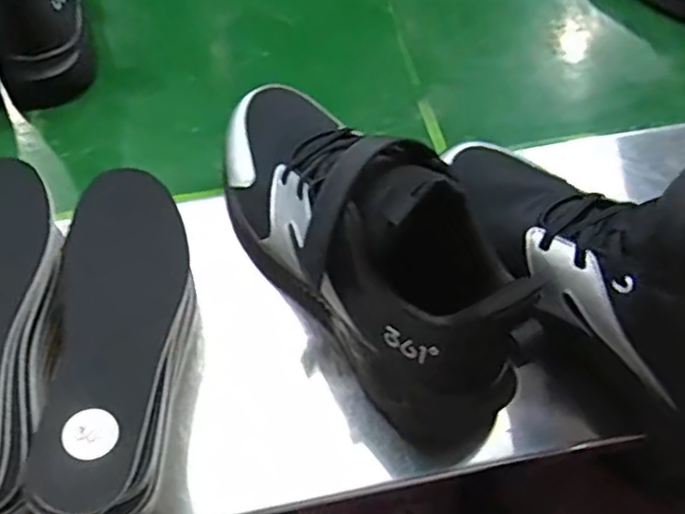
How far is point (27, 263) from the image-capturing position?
36.6 cm

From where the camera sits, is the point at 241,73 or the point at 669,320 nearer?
the point at 669,320

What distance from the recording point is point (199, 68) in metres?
0.581

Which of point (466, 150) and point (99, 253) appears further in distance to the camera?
point (466, 150)

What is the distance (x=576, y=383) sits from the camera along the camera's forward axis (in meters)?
0.435

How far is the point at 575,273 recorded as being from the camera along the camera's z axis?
0.377 metres

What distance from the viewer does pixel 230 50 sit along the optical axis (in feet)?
1.969

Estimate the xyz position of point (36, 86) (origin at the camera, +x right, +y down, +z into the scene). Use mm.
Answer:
(-255, -139, 529)

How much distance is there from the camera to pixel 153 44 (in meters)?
0.593

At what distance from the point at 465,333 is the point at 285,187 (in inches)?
6.14

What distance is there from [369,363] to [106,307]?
0.158m

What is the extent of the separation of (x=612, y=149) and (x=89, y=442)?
441 millimetres

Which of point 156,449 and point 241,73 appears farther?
point 241,73

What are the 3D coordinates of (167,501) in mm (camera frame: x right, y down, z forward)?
(-104, 144, 356)

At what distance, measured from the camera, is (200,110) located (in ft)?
1.839

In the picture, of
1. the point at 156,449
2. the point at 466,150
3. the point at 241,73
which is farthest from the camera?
the point at 241,73

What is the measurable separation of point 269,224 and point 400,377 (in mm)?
133

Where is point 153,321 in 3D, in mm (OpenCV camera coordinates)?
(-109, 38, 356)

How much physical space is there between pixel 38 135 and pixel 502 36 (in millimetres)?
421

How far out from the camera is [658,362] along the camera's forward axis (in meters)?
0.365

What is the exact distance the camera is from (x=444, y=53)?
2.029 feet

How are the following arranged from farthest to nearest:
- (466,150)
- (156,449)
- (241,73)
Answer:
(241,73) → (466,150) → (156,449)

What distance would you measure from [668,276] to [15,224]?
0.361 m
